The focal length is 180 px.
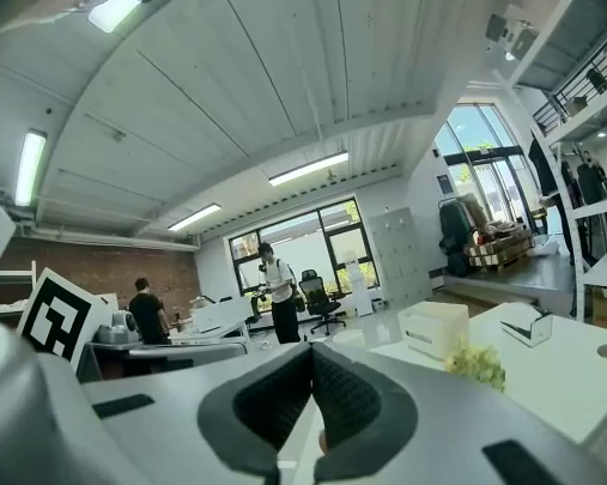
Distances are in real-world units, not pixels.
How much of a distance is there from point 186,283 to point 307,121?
4.530 m

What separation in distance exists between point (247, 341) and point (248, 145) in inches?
95.76

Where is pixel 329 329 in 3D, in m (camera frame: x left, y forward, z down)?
(-0.454, 2.926, 1.527)

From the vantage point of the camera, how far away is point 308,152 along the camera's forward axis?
266.5cm

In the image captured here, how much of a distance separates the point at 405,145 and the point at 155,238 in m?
5.528

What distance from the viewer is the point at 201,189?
249.8 cm

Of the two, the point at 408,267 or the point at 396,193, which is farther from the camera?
the point at 396,193

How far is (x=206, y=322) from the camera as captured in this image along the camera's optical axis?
162.8 cm

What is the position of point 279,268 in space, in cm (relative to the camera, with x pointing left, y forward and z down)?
(32.2, 239.0, 35.0)

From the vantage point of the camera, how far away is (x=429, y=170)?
11.547 feet

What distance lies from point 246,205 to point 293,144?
2050 millimetres

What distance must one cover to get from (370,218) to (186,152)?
10.186 feet

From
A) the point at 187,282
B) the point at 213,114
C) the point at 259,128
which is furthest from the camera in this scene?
the point at 187,282

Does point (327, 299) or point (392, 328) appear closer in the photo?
point (392, 328)

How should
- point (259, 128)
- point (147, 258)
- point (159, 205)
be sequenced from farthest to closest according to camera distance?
point (147, 258)
point (159, 205)
point (259, 128)

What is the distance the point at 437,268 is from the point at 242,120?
419.4cm

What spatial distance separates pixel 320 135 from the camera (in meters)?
2.044

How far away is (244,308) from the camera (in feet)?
6.286

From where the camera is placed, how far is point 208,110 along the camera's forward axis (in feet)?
4.912

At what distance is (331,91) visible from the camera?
163.7 centimetres

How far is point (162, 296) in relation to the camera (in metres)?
3.405

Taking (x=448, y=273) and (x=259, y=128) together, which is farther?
(x=448, y=273)

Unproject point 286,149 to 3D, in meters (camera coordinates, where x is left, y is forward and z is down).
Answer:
(0.224, 2.241, -1.220)
